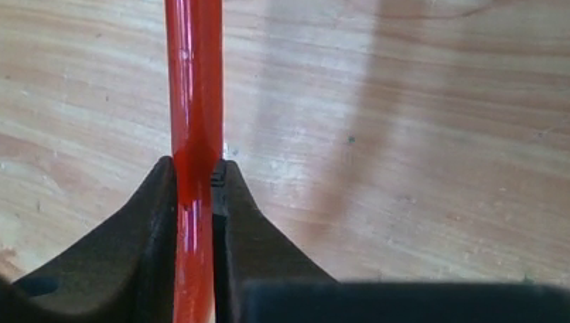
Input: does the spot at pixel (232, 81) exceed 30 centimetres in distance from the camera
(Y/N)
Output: N.
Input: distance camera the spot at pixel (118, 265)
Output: Roughly 8.3 centimetres.
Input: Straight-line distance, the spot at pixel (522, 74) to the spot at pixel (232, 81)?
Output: Roughly 9.5 centimetres.
